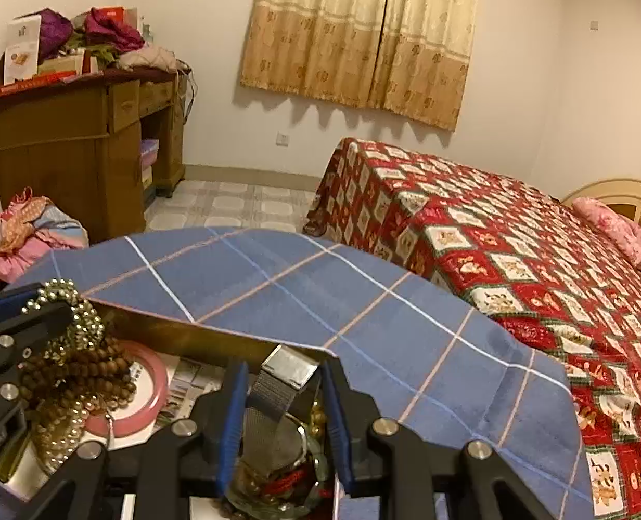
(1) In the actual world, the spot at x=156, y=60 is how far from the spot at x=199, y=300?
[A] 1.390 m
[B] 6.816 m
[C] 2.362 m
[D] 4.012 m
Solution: [A]
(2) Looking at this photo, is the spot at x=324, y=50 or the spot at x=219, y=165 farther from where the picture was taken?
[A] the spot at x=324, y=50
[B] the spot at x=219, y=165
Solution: [B]
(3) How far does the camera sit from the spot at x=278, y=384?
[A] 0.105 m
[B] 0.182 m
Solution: [A]
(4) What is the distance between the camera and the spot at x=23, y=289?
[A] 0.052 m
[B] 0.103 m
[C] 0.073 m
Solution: [B]
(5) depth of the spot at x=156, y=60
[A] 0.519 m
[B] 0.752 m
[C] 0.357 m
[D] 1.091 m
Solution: [D]
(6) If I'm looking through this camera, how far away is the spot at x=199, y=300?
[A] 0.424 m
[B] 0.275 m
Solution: [B]
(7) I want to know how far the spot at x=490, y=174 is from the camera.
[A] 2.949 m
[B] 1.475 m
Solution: [B]
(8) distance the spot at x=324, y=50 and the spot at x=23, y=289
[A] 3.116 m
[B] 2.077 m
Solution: [B]
